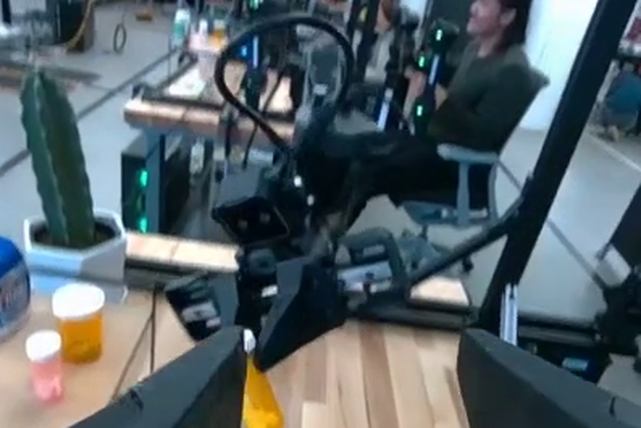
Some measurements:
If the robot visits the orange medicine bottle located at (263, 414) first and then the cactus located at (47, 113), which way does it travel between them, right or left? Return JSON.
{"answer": "left"}

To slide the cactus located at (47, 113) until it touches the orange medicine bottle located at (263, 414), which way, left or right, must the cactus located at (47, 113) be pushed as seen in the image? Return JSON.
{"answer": "right"}

